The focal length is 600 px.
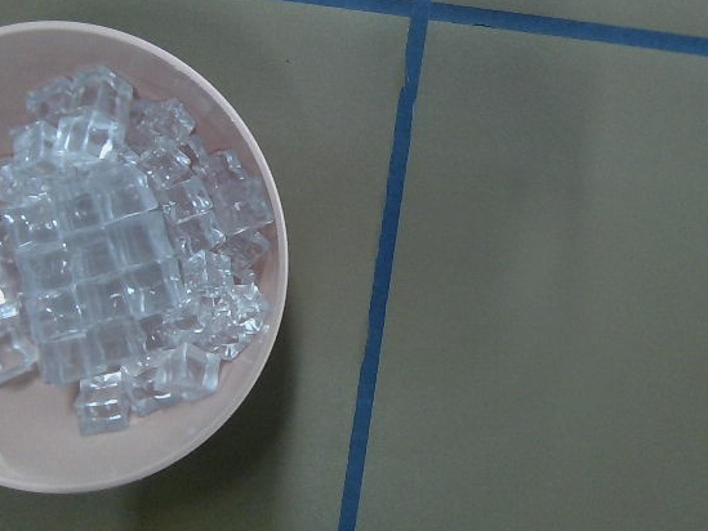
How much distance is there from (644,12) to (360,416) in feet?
0.932

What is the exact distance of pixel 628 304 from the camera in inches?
13.47

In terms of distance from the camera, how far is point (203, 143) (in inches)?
12.20

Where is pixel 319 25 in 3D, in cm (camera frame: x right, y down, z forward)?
(-2.0, -13.8, 33.9)

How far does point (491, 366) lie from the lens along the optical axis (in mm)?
348

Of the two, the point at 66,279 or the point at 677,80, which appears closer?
the point at 66,279

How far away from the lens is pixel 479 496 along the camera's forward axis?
1.158ft

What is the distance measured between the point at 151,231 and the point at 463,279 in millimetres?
172

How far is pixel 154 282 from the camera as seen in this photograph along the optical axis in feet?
0.980

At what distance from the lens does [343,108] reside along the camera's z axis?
1.122 feet

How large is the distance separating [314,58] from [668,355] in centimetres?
26.7

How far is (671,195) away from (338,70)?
8.03 inches

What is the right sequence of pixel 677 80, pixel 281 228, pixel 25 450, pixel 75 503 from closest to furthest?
pixel 281 228
pixel 25 450
pixel 677 80
pixel 75 503

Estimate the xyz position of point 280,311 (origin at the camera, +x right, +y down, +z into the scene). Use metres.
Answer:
(-0.032, 0.020, 0.258)

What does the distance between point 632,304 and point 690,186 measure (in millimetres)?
75

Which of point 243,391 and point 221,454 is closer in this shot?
point 243,391

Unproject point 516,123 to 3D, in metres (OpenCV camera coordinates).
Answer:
(0.093, -0.082, 0.338)

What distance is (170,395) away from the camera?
1.016 feet

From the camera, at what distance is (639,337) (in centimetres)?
34.3

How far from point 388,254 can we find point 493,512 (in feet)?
0.538

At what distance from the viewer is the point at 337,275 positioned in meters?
0.348

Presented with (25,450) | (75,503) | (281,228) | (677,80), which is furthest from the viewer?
(75,503)

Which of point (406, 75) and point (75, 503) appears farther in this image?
point (75, 503)
